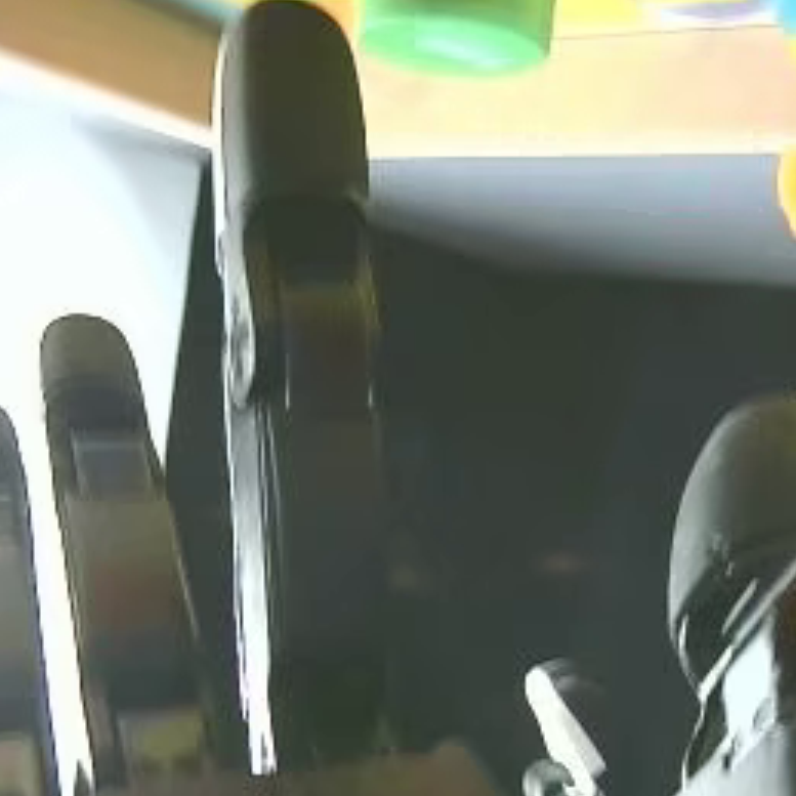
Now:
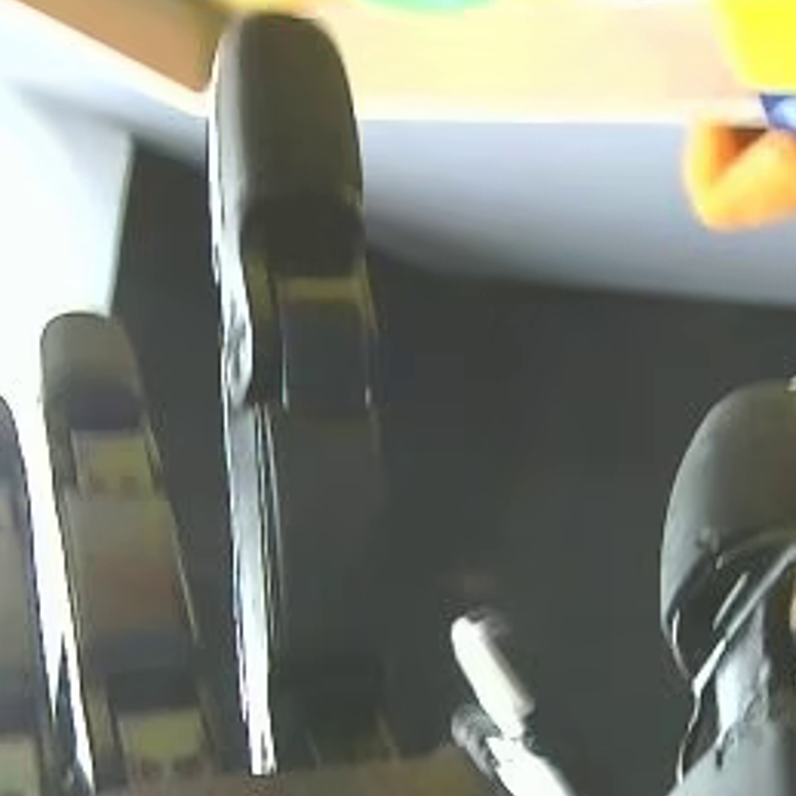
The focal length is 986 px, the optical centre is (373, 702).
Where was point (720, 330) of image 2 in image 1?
out of view
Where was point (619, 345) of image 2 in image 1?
[714, 345]
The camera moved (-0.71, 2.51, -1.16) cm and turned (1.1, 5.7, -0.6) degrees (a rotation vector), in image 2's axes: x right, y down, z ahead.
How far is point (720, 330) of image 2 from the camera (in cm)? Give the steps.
Same point in image 1: out of view, so can't triangulate
Depth ≈ 61.5 cm
